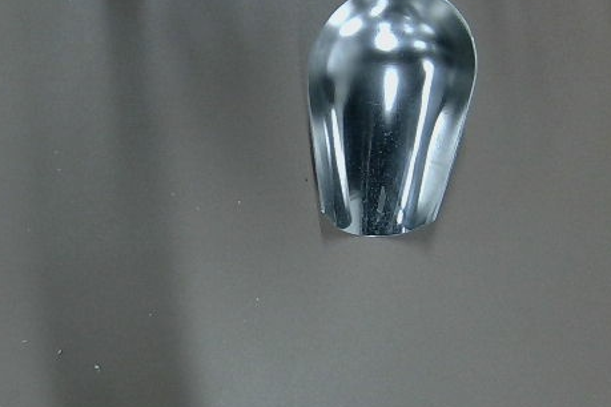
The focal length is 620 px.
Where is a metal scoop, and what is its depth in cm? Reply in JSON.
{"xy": [392, 61], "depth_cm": 36.0}
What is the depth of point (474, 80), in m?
0.353
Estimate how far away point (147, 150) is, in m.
0.400
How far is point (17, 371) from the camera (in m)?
0.401
